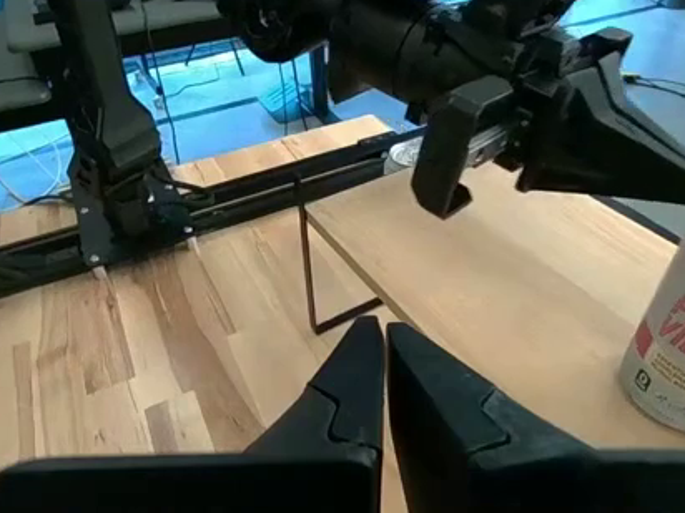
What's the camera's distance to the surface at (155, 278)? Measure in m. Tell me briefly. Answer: Roughly 0.602 meters from the viewpoint.
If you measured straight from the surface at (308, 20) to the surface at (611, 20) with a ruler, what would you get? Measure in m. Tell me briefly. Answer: It comes to 3.990 meters.
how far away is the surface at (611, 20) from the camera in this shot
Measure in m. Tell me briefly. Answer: It's about 3.547 meters away.
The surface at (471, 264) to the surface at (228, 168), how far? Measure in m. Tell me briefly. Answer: Close to 0.497 meters.
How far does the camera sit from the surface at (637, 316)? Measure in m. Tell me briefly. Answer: That's 0.324 meters.
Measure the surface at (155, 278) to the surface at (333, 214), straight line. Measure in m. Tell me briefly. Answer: Approximately 0.274 meters.
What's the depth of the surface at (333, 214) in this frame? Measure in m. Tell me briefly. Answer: 0.424 meters from the camera.
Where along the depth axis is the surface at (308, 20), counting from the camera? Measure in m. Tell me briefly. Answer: 0.303 meters from the camera.
